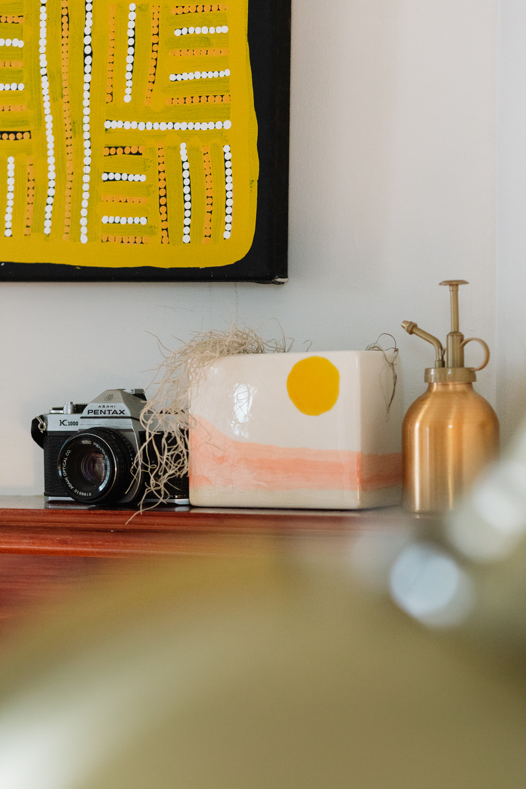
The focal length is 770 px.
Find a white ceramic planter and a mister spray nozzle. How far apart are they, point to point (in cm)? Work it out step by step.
White ceramic planter: pixel (296, 431), depth ~ 64.1 cm
Mister spray nozzle: pixel (451, 344), depth ~ 63.1 cm
Offset across the image ~ 14.7 cm
Depth offset = 64.1 - 63.1 = 1.0 cm
Straight-line distance = sqrt(offset across the image**2 + depth offset**2) = sqrt(14.7**2 + 1.0**2) = 14.7 cm
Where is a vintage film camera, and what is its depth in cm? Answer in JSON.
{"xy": [100, 450], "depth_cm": 68.0}
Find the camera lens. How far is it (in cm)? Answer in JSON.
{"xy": [96, 465], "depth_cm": 70.9}
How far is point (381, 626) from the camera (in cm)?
59.9
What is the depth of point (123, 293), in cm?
84.8
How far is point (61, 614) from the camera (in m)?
0.643
